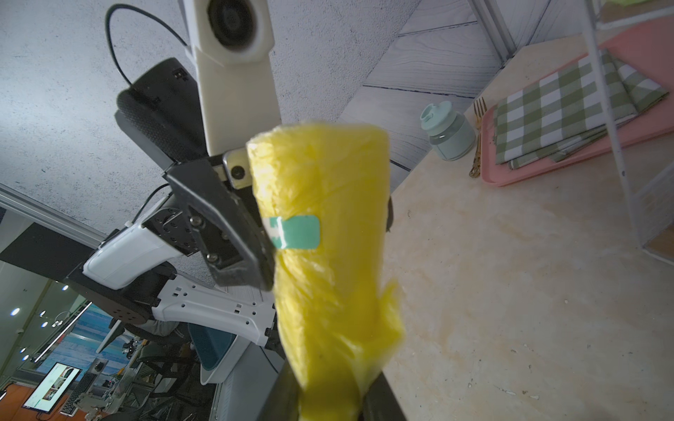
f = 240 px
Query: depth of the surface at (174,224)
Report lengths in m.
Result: 0.261 meters
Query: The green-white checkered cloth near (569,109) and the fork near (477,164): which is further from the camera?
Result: The fork
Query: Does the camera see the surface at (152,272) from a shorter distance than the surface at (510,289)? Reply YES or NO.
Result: NO
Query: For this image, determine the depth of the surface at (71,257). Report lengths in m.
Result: 0.576 meters
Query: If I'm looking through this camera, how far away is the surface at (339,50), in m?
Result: 0.537 meters
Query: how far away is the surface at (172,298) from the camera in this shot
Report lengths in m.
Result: 0.379 meters
